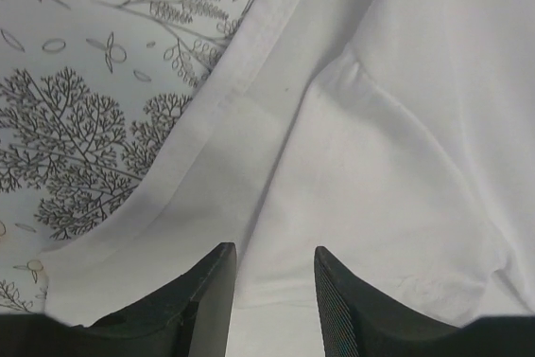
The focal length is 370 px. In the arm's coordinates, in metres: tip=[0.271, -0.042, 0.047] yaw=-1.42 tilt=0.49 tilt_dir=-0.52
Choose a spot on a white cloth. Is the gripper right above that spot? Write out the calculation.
White cloth: pixel (432, 157)
Going straight down, the gripper lands at: (249, 211)
Error right in the image: about 0.099 m
Error up in the image: about 0.017 m
Image right, in the arm's axes = (cos(yaw), sin(yaw)) = (cos(-1.42), sin(-1.42)) = (0.150, -0.989)
Image up, in the arm's axes = (-sin(yaw), cos(yaw)) = (0.989, 0.150)
Move = error right * image right + error up * image up = 0.099 * (0.150, -0.989) + 0.017 * (0.989, 0.150) = (0.032, -0.095) m
Goal = tip + move = (0.271, -0.042) + (0.032, -0.095) = (0.303, -0.137) m
Length of the move = sqrt(0.032^2 + (-0.095)^2) = 0.100 m
Lined up (within 0.02 m)? 0.100 >= 0.02, so no
